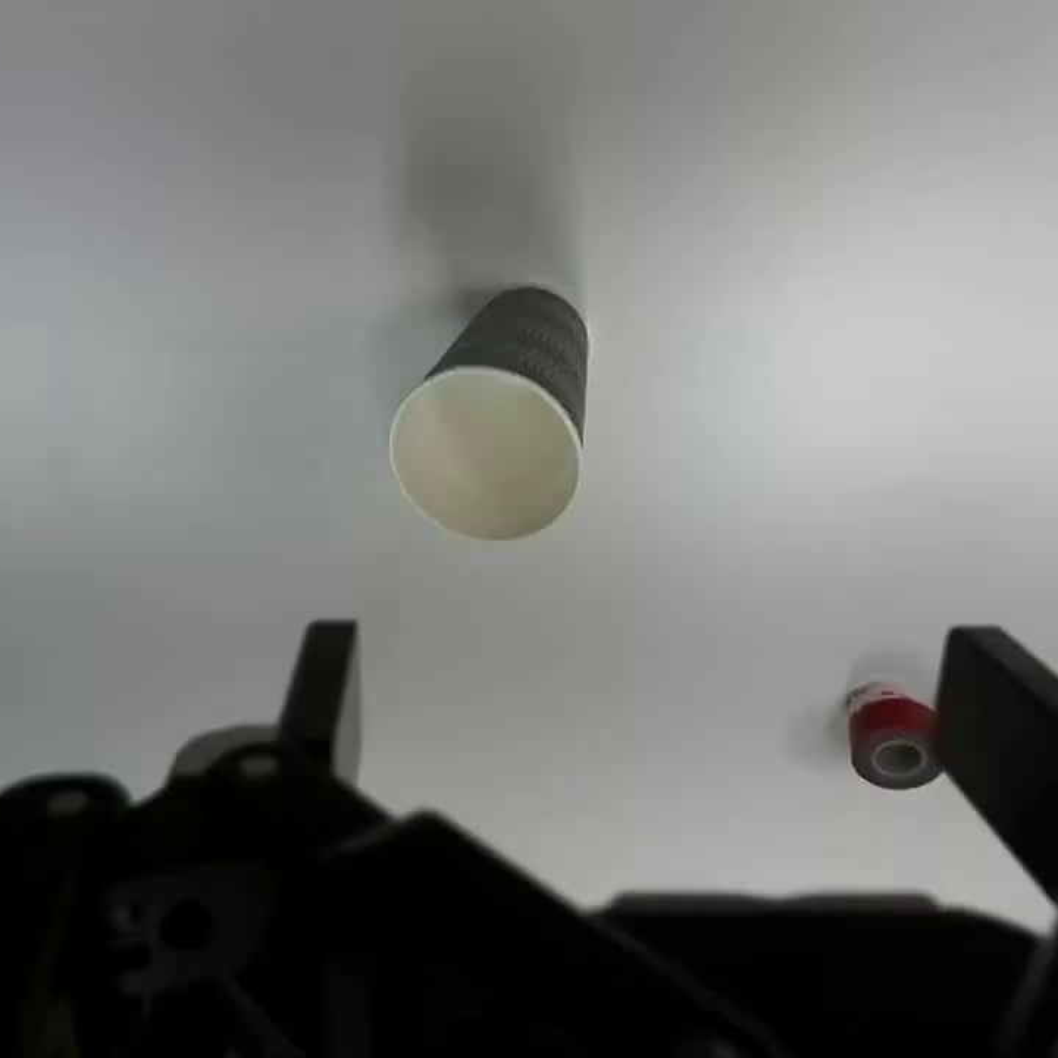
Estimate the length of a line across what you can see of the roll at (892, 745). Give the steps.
True size ~ 6.6 cm
Endpoints: (884, 680), (898, 788)
Apparent size = sqrt((898 - 884)**2 + (788 - 680)**2) = 109 px
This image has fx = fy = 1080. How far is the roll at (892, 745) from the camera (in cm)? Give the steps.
Distance from the camera = focal length * true size / apparent size = 1080 * 6.6 / 109 = 65.4 cm
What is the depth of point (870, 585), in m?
0.625
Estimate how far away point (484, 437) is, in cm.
54.3
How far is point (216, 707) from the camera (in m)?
0.804
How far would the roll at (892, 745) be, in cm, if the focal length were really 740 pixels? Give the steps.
Distance from the camera = focal length * true size / apparent size = 740 * 6.6 / 109 = 44.8 cm
